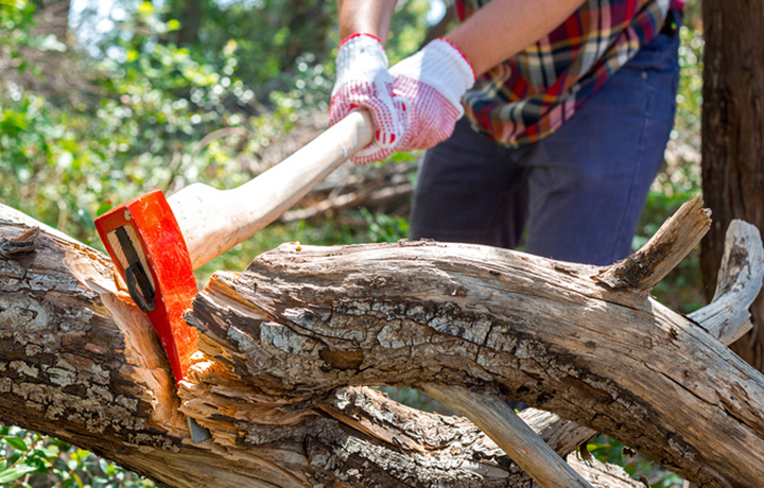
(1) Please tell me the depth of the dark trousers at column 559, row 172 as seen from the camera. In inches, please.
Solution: Roughly 46.0 inches.
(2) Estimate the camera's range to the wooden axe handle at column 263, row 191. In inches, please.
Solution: 36.1 inches.
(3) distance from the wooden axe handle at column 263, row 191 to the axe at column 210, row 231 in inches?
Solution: approx 3.0 inches
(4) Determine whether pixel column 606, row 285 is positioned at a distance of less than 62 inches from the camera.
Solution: Yes
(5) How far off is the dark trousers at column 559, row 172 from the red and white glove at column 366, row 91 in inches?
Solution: About 12.3 inches, straight-line.
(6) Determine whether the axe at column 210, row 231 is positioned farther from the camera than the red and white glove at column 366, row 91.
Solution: No
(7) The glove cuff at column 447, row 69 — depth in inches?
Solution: Approximately 42.5 inches.
